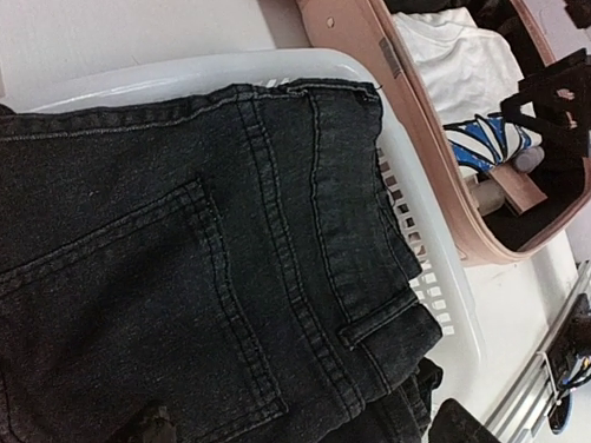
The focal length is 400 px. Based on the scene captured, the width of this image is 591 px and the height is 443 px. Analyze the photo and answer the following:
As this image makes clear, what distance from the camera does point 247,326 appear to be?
0.186 meters

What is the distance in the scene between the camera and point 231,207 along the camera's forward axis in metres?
0.183

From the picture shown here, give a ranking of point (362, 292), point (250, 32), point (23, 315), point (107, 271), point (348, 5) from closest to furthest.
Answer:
point (23, 315), point (107, 271), point (362, 292), point (348, 5), point (250, 32)

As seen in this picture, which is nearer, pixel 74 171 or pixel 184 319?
pixel 74 171

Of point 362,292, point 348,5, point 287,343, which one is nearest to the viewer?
point 287,343

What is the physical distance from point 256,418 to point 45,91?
0.589ft

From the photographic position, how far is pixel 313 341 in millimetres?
201

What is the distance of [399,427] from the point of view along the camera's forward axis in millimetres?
203

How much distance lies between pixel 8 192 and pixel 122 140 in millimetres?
53

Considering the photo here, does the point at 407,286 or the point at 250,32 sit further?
the point at 250,32

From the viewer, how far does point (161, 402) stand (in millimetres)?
161

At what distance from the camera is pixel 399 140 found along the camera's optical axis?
0.842 feet

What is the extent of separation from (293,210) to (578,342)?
22.05 inches

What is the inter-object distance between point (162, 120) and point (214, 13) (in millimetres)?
218

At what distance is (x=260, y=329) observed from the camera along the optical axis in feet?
0.621

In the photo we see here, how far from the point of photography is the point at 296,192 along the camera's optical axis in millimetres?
206

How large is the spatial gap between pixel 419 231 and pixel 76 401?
0.224 m

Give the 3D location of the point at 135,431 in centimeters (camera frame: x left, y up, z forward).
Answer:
(3.5, -4.6, 7.5)

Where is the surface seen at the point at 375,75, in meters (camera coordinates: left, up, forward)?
(-0.062, 0.114, 0.298)

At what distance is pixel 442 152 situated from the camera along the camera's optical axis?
26.9 cm

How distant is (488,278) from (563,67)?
0.266 metres

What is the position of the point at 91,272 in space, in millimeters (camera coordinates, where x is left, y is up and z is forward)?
(83, -21, 149)

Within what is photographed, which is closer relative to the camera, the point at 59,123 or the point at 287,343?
the point at 59,123
